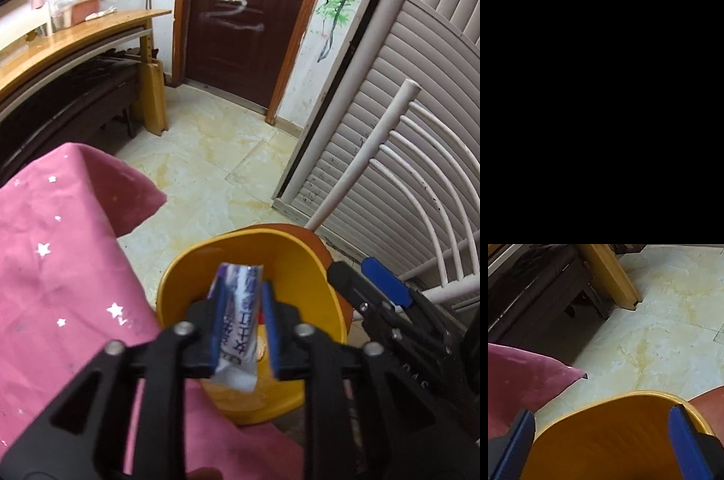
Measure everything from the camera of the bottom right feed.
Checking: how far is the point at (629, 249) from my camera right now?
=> 182.1 centimeters
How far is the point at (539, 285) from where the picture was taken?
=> 108.5 centimeters
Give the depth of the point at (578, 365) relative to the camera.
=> 132.9 centimeters
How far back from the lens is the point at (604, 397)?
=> 112.9 centimeters
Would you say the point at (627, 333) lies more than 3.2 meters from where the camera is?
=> nope
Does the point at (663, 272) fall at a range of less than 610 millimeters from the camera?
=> nope
